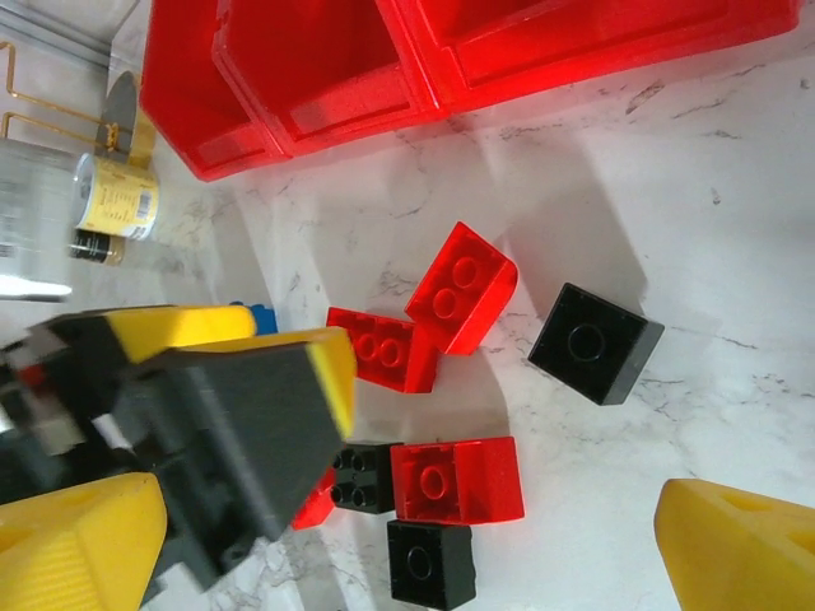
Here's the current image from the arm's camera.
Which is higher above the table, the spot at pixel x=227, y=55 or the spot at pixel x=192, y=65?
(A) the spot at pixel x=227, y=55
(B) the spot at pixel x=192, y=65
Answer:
A
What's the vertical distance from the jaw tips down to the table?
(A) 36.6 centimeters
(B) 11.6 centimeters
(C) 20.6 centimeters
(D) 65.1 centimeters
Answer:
B
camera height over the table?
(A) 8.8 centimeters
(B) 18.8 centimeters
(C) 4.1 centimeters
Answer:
B
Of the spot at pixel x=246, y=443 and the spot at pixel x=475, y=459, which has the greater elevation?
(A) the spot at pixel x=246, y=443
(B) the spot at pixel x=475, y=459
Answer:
A
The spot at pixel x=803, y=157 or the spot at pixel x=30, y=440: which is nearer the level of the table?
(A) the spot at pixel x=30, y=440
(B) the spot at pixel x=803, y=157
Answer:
B
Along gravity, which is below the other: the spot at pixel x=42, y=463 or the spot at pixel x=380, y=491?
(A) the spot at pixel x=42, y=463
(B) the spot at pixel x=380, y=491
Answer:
B
